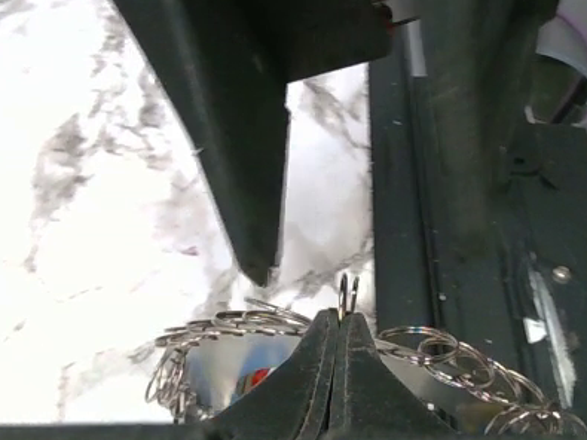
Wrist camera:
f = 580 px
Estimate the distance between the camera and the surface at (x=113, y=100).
44.4 cm.

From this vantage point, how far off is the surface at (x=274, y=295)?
33.3 cm.

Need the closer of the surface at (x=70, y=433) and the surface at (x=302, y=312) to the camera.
The surface at (x=70, y=433).

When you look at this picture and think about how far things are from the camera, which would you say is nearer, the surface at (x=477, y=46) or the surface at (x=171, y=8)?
The surface at (x=477, y=46).

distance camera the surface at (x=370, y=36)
18.3 cm.

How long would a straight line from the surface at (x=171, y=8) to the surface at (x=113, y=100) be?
31.6 cm.

